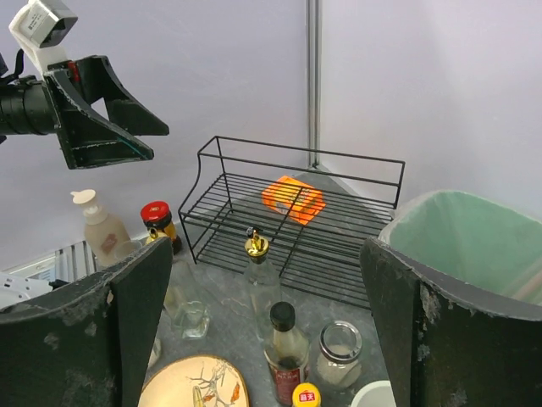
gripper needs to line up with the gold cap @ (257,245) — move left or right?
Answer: Left.
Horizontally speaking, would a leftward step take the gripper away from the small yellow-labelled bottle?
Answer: Yes.
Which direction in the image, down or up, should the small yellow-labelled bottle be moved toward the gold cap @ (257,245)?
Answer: Up.
